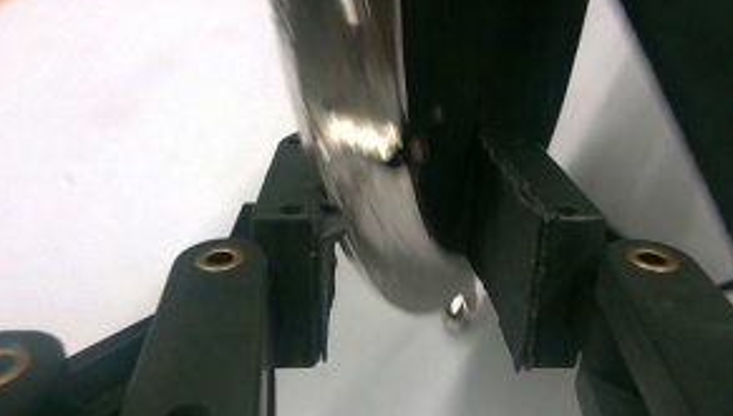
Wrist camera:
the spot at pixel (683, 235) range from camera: 0.165 m
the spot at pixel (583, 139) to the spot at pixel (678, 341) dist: 0.141 m
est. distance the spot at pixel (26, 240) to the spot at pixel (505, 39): 0.170 m
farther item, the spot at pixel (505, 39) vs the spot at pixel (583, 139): the spot at pixel (583, 139)
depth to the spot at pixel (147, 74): 0.234 m
